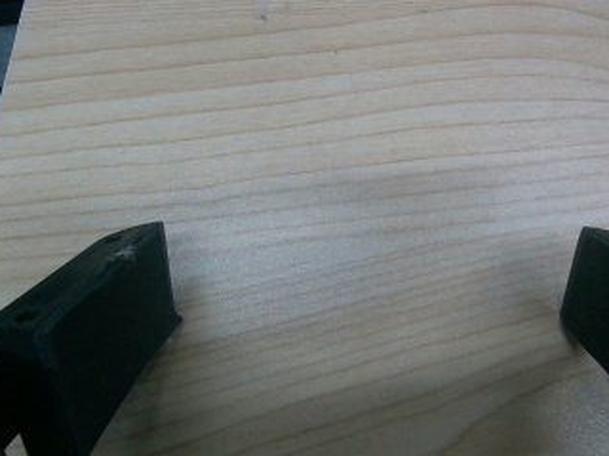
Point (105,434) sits 8.6 centimeters from the camera.
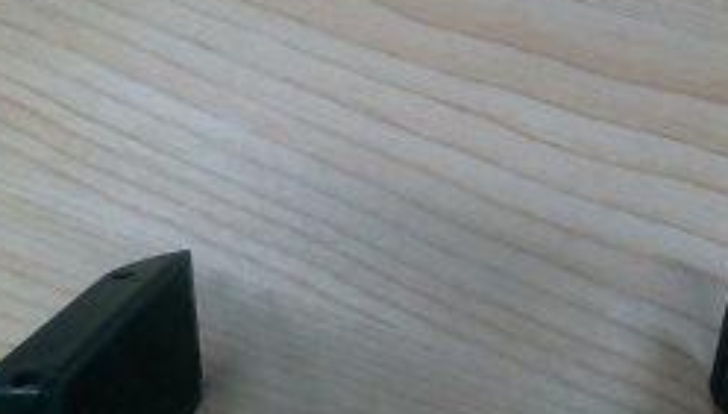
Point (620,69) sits 13.2 centimeters from the camera.
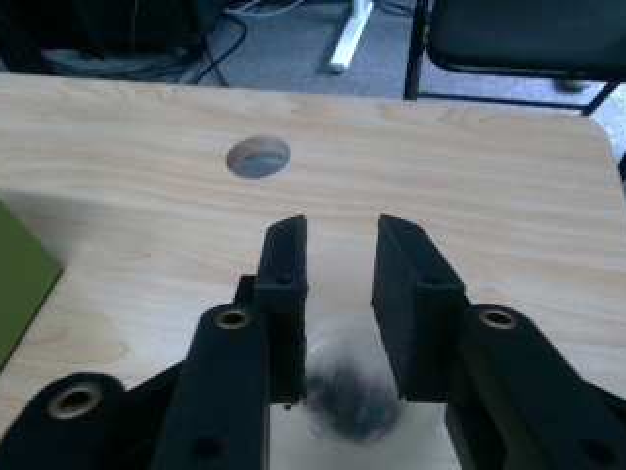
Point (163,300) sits 25.2 centimeters from the camera.
